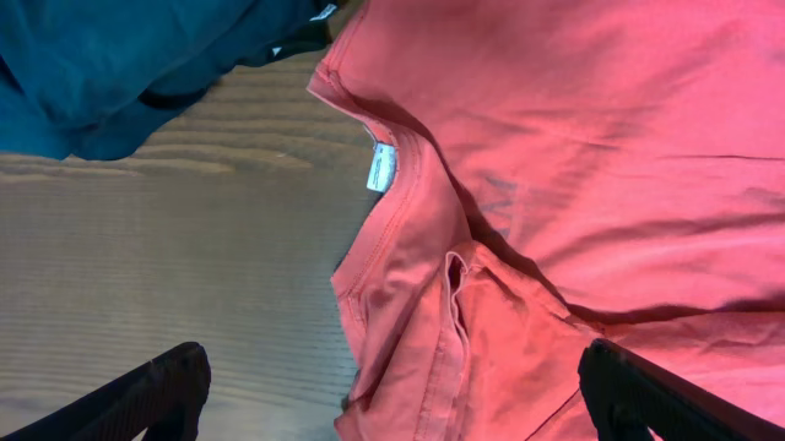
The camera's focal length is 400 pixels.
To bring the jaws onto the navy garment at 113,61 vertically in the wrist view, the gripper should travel 58 mm up.
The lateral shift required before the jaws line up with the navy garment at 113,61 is 129 mm left.
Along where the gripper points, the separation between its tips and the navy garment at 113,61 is 123 mm.
